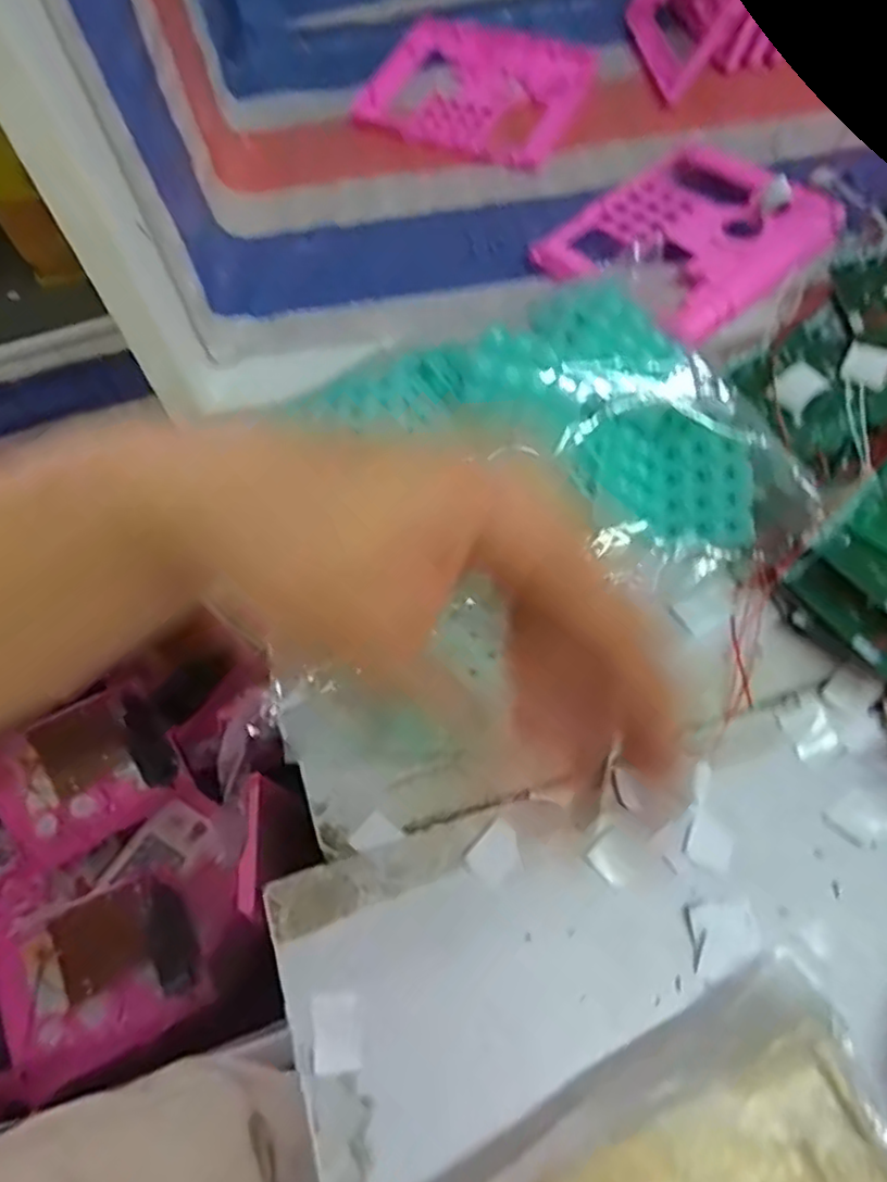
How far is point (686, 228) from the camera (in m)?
0.456
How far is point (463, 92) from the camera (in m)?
0.568
